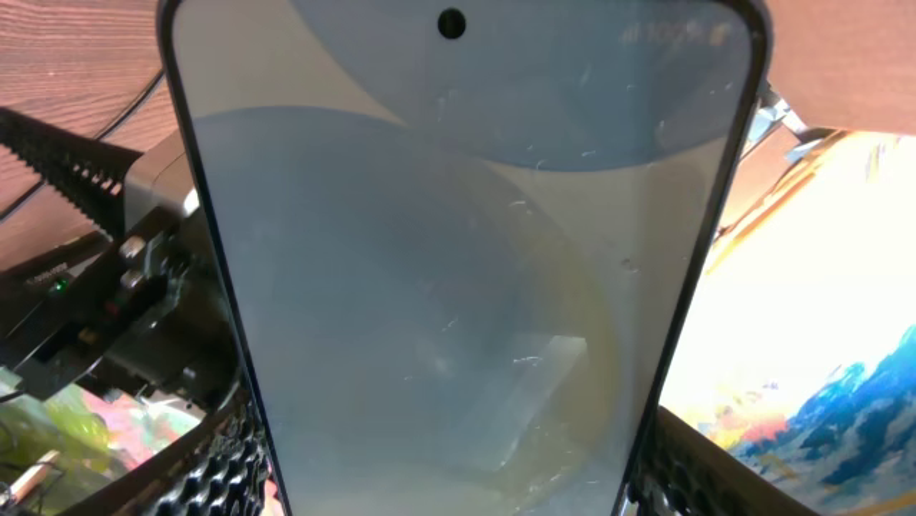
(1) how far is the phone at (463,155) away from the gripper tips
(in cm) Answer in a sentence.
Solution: Right now, the phone at (463,155) is 5.7cm from the gripper tips.
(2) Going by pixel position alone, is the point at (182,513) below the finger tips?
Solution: Yes.
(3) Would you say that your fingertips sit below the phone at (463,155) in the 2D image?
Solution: Yes.
